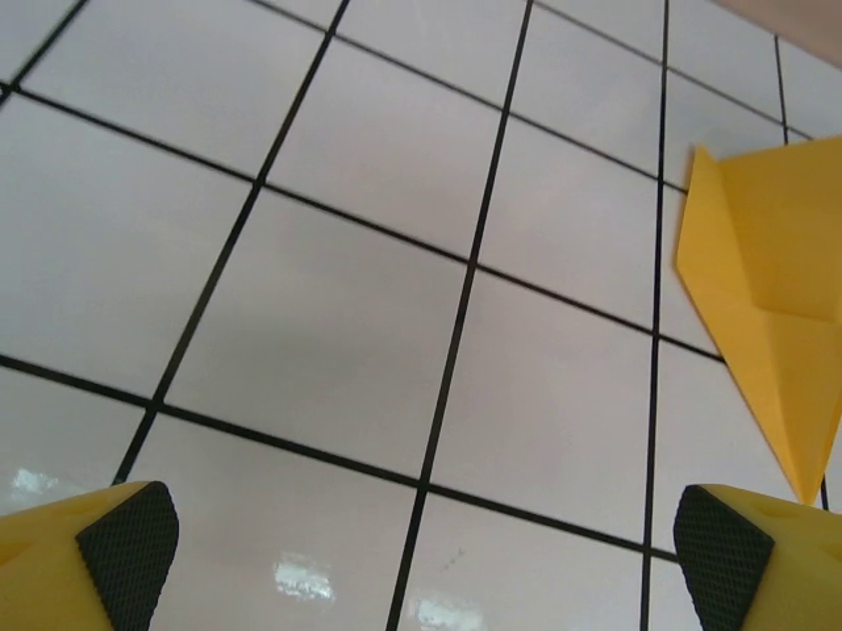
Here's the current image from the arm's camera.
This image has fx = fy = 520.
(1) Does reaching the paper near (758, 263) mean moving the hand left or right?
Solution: right
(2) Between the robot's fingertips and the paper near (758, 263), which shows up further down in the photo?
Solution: the robot's fingertips
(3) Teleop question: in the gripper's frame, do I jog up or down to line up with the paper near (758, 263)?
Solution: down
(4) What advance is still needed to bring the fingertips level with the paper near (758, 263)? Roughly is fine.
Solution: 0.20 m
